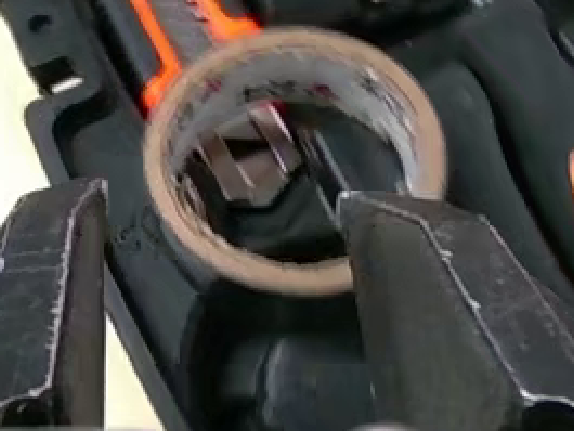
The straight-line distance between the grey tape roll @ x=291, y=50 and the spot at pixel x=226, y=393 is 6 cm.
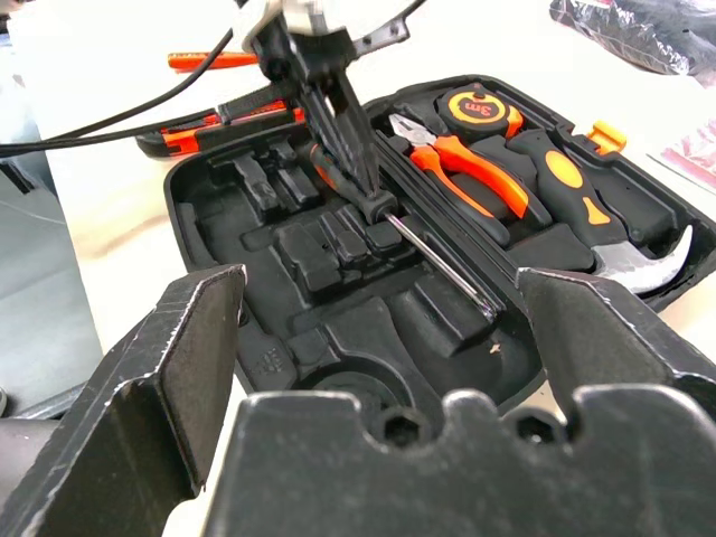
The straight-line distance between the spot at pixel x=326, y=358 and the screwdriver @ x=448, y=266 is 9 cm.
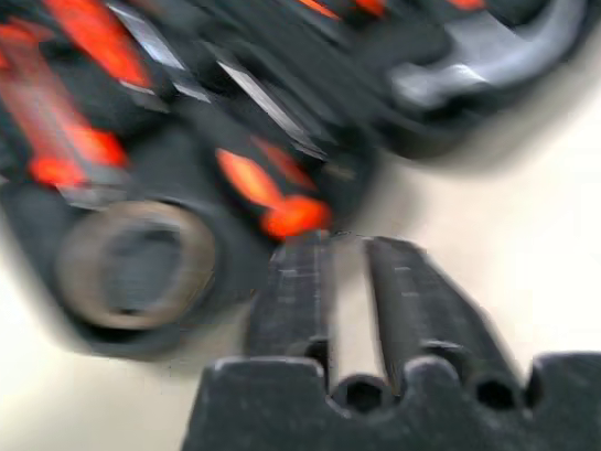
The straight-line distance between the spot at pixel x=356, y=387 and the tape roll @ x=133, y=264 is 13 cm.
